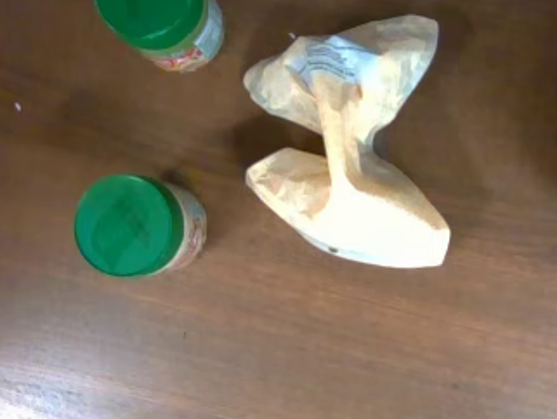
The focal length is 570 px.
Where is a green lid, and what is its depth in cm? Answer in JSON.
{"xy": [129, 211], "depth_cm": 35.4}
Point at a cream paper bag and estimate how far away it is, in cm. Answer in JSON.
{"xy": [337, 86], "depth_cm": 36.3}
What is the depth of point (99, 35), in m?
0.443
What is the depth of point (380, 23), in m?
0.396
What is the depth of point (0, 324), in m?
0.450
